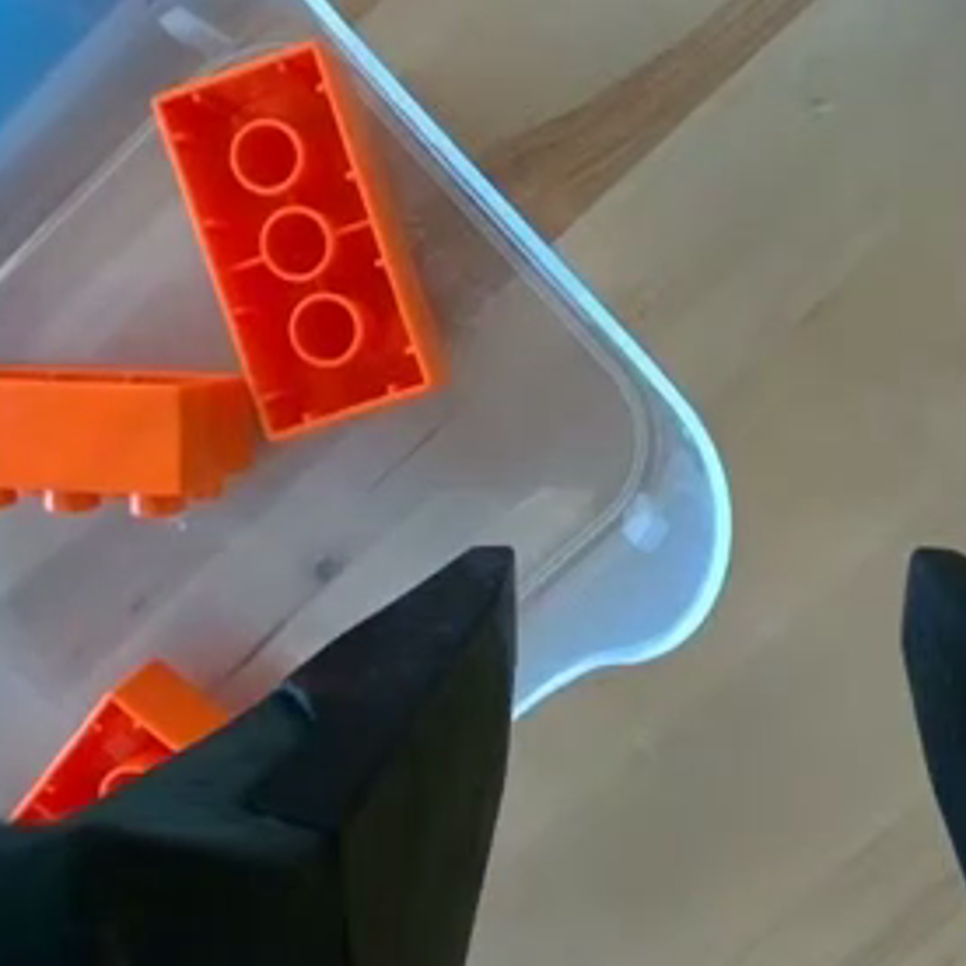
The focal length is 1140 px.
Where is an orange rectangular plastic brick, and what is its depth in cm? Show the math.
Position in the image: (306, 246)
Edge pixels: (242, 69), (360, 409)
Span in pixels = sqrt((360 - 242)**2 + (409 - 69)**2) = 360 px
Actual span ~ 6.3 cm
Depth = focal length * actual span / span in pixels = 1140 * 6.3 / 360 = 19.9 cm
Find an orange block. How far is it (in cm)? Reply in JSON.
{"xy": [155, 712], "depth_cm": 21.7}
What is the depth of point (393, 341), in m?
0.205
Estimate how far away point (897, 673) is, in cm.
22.6
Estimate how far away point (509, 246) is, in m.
0.223
